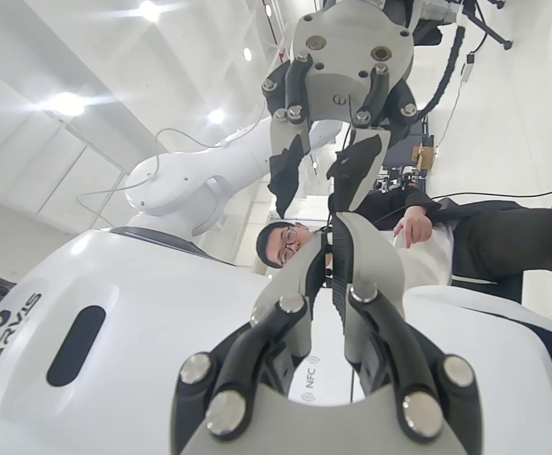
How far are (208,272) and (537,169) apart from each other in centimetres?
198.1

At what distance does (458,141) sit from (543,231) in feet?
9.467

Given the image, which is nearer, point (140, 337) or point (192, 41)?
point (140, 337)

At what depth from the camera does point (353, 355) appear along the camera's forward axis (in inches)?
3.35

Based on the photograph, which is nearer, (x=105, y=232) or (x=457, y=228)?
(x=105, y=232)

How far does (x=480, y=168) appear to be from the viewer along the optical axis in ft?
6.848

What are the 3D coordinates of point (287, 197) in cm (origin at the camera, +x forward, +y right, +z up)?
(14.9, 0.9, 1.7)

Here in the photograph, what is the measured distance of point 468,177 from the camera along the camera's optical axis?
7.617ft

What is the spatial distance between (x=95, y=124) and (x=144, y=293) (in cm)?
387.2

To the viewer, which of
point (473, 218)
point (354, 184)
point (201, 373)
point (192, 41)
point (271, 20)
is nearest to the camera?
point (201, 373)

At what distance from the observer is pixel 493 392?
20.3 centimetres

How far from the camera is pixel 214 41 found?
4189mm

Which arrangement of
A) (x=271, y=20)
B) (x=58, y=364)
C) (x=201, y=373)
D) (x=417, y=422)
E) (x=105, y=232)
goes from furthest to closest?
(x=271, y=20), (x=105, y=232), (x=58, y=364), (x=201, y=373), (x=417, y=422)

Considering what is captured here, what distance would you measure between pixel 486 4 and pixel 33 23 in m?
4.185

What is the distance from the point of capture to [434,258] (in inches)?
31.21

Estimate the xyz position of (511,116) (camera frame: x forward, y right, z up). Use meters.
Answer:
(1.630, 1.769, 0.843)

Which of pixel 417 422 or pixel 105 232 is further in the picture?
pixel 105 232

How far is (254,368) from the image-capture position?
0.071 metres

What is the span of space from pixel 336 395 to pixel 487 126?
280.0 centimetres

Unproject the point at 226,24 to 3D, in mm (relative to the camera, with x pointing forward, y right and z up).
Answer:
(4267, -692, 3134)

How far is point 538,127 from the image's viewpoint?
51.90 inches

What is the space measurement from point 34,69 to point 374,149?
12.912 ft

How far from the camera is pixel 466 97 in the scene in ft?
8.437
